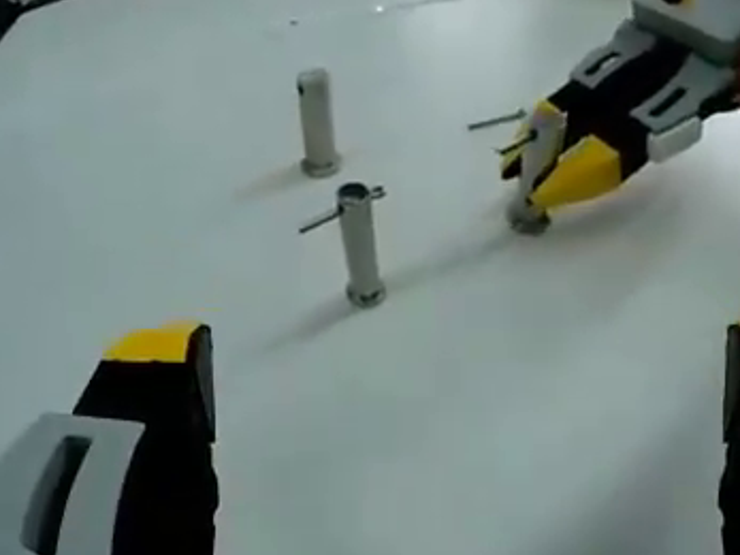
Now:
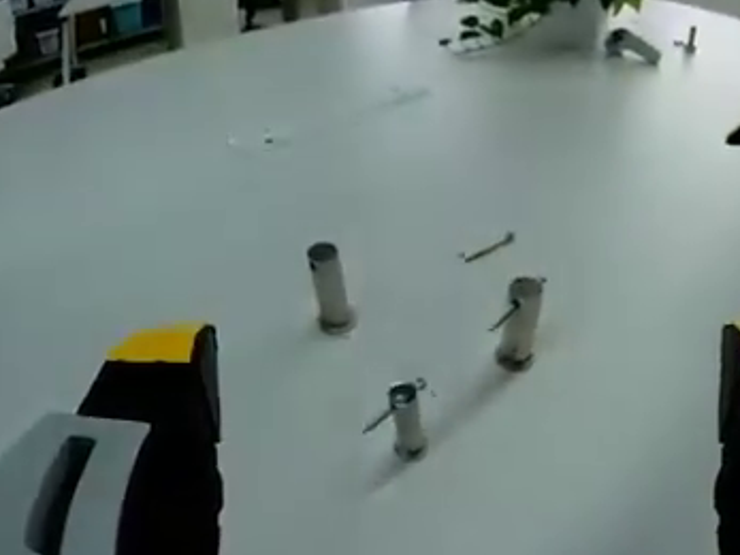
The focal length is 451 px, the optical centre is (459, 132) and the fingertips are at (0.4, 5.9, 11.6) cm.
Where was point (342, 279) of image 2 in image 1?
[331, 120]
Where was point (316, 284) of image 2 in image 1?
[303, 117]
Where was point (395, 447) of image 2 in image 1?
[348, 291]
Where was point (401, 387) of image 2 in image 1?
[353, 186]
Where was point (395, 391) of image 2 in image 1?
[345, 191]
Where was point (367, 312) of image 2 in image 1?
[355, 162]
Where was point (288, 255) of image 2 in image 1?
[288, 112]
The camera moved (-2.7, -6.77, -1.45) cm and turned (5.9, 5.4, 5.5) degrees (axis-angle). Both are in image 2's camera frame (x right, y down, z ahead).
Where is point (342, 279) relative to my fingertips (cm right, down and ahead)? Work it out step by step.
In image 1: (331, 120)
Lens distortion: too large to triangulate
Depth by eye ≈ 26.5 cm
Right of the camera ≈ -7.3 cm
Down from the camera ≈ 9.2 cm
From the fingertips = (right, down, depth) - fingertips = (-7.3, 9.2, 26.5) - (0.4, 5.9, 11.6) = (-7.7, 3.3, 14.9) cm
Between the fingers? no
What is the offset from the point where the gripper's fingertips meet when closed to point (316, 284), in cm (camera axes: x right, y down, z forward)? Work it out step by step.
In image 1: (303, 117)
Lens distortion: too large to triangulate
Depth by eye ≈ 25.5 cm
Right of the camera ≈ -8.7 cm
Down from the camera ≈ 9.3 cm
From the fingertips = (right, down, depth) - fingertips = (-8.7, 9.3, 25.5) - (0.4, 5.9, 11.6) = (-9.1, 3.4, 13.9) cm
Between the fingers? no
